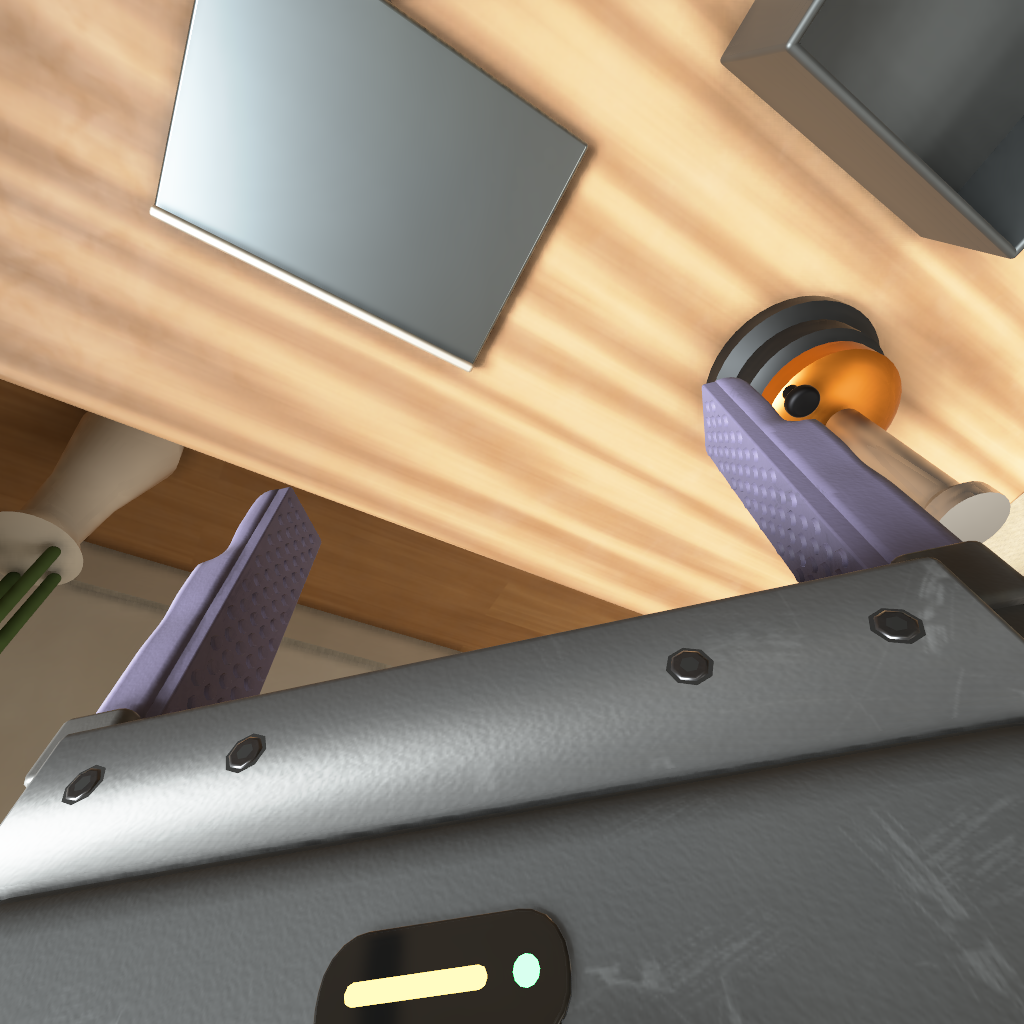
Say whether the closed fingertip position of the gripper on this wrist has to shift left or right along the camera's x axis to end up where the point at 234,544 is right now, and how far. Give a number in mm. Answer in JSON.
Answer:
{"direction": "left", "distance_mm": 62}

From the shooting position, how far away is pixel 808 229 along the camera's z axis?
43.2 centimetres

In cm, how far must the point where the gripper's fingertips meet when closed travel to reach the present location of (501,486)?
38.7

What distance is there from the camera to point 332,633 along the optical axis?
5.281ft

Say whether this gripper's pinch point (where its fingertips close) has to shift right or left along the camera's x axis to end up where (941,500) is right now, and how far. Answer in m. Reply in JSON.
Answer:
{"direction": "right", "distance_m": 0.255}

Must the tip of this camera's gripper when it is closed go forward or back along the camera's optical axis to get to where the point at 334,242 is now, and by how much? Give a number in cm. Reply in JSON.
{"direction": "forward", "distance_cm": 24.3}

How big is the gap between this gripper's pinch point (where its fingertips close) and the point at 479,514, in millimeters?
405

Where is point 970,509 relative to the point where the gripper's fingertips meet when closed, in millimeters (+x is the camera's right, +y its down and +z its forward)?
(268, 10, 169)

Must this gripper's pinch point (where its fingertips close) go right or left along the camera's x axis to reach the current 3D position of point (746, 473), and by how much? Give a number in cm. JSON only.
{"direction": "right", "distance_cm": 5.4}

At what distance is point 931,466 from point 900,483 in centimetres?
1.9

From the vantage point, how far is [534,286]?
436 millimetres

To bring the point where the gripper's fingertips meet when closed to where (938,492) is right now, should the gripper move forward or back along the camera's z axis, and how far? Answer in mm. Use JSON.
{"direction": "forward", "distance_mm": 184}

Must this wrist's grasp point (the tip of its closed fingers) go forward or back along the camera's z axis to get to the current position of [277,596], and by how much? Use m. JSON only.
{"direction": "back", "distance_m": 0.019}

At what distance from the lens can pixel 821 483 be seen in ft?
0.32

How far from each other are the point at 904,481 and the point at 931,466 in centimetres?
1.8

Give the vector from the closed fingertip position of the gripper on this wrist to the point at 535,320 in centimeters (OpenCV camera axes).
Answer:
(2.3, -14.3, 29.9)

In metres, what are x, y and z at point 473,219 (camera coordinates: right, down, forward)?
(-0.027, -0.207, 0.395)

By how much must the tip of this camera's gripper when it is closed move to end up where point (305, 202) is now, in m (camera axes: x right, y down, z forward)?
(-0.136, -0.198, 0.227)

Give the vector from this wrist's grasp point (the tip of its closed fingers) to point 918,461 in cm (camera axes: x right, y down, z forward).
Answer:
(26.6, -2.1, 20.8)

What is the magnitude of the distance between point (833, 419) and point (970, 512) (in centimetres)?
12.7
